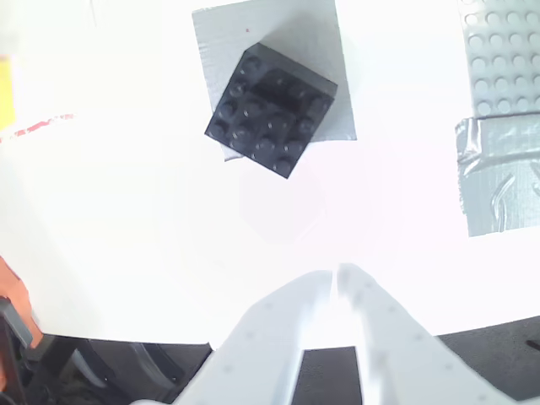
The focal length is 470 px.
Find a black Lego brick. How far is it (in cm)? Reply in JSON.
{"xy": [276, 101], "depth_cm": 14.3}
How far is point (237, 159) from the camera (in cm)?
17.7
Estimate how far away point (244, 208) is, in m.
0.18
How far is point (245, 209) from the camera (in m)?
0.19
